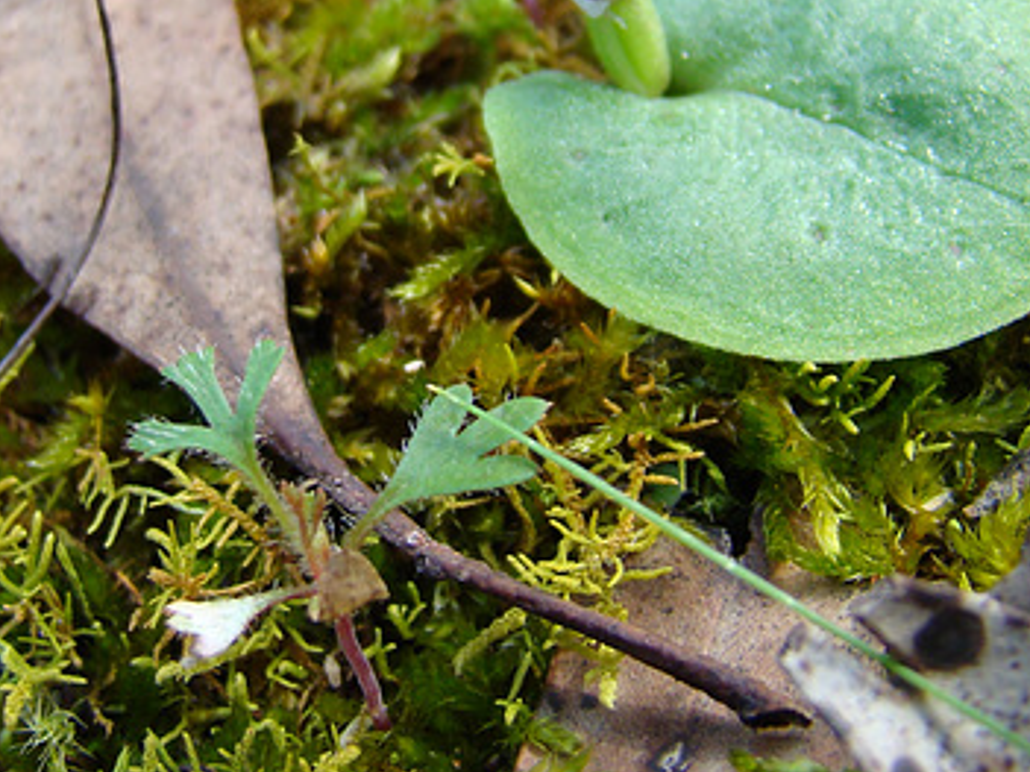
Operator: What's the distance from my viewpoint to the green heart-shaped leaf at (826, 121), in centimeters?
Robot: 7.0cm
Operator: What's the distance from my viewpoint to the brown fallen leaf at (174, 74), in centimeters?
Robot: 7.8cm
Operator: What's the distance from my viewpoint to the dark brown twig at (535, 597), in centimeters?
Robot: 6.2cm
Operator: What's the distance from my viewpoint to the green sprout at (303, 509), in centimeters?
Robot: 6.1cm
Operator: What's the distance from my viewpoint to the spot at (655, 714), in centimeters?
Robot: 6.2cm
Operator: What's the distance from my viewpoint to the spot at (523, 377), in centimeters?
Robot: 6.9cm
